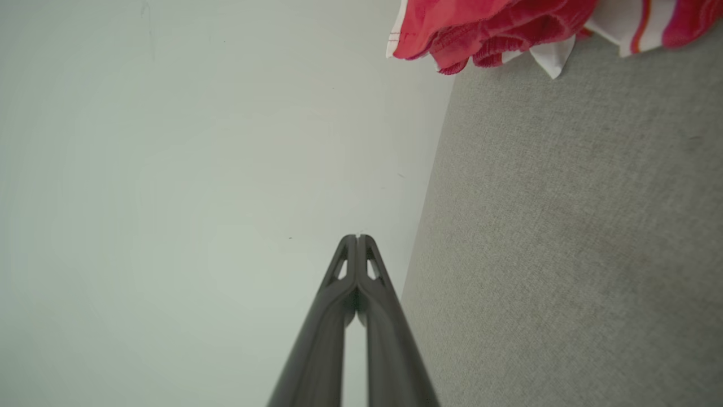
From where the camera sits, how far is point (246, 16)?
0.400 meters

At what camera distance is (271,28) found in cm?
40.1
